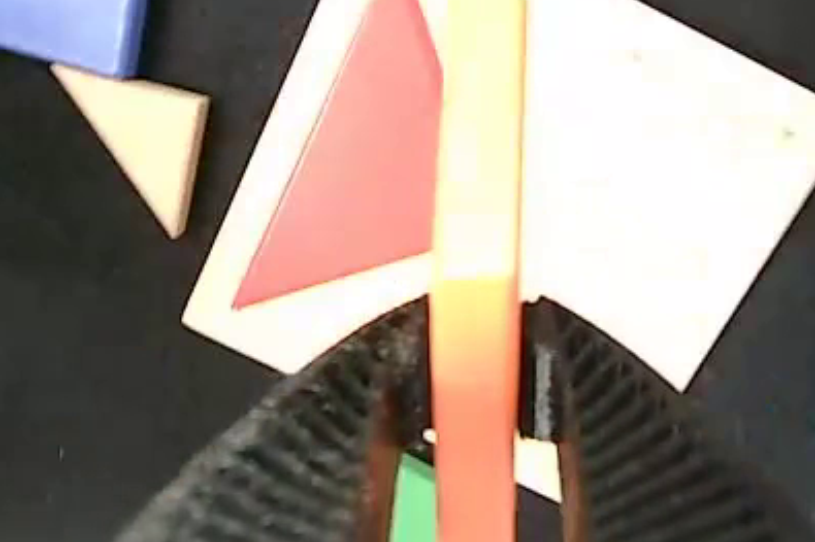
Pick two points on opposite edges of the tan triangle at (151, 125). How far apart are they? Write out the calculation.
Actual size: about 2.7 cm
Endpoints: (112, 154), (198, 93)
Size in pixels = sqrt((198 - 112)^2 + (154 - 93)^2) = 105 px
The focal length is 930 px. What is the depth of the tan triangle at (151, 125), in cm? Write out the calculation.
Distance = focal length * actual size / size in pixels = 930 * 2.7 / 105 = 23.9 cm
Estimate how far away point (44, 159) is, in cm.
23.4
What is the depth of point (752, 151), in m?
0.23
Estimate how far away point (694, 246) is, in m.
0.24
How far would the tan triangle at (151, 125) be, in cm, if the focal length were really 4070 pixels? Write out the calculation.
Distance = focal length * actual size / size in pixels = 4070 * 2.7 / 105 = 104.7 cm
